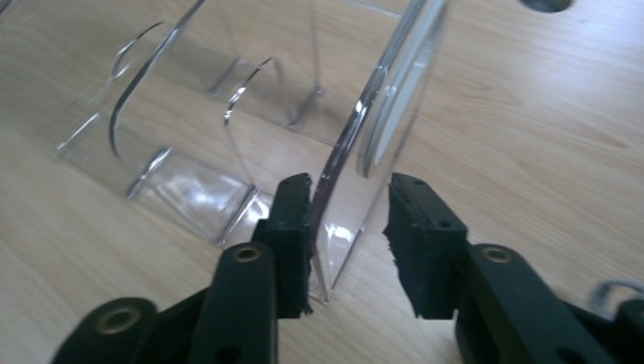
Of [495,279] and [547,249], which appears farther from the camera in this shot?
[547,249]

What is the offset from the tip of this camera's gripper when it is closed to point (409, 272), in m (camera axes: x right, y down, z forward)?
(0.013, 0.016, -0.029)

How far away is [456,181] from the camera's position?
224mm

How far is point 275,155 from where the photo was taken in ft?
0.795

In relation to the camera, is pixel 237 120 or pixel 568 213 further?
pixel 237 120

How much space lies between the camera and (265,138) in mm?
250

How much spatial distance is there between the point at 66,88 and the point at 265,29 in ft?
0.599

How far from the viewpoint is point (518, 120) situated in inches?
9.55

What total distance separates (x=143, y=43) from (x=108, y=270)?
0.212 metres

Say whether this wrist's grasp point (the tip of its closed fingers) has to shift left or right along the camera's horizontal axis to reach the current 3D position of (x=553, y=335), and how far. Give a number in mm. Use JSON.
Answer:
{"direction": "right", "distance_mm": 26}

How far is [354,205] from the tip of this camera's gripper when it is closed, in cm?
11.0

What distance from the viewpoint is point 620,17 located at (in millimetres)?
282

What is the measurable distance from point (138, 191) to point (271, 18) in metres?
0.195

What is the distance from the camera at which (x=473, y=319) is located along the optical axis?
0.220 ft

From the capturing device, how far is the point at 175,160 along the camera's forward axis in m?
0.246

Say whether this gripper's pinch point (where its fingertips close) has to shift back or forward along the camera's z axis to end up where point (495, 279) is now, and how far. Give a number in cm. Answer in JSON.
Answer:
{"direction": "back", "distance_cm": 5.0}

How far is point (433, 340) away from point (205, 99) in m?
0.239

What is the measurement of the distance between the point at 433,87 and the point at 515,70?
6.9cm

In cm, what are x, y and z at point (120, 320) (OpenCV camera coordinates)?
(-3.4, 2.4, 5.6)

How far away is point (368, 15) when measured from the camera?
0.303 m

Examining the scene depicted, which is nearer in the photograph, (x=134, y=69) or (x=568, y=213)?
(x=568, y=213)

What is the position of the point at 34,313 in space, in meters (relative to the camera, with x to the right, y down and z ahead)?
(-0.178, 0.082, 0.203)

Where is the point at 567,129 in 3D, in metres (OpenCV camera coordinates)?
(0.178, -0.038, 0.237)

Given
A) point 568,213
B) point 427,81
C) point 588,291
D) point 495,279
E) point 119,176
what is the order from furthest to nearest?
point 427,81
point 119,176
point 568,213
point 588,291
point 495,279

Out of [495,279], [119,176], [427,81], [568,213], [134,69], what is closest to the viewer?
[495,279]

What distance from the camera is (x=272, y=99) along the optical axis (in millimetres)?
266

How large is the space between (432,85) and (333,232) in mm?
144
